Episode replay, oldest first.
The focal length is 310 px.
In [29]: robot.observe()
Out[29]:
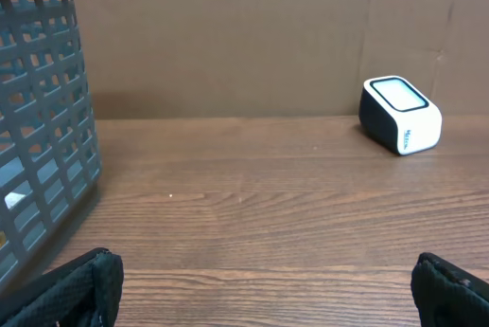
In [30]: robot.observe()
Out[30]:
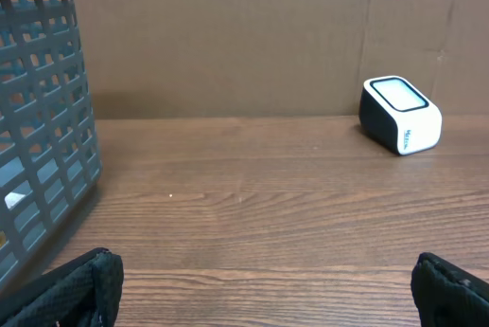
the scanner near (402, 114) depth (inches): 18
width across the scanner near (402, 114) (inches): 6
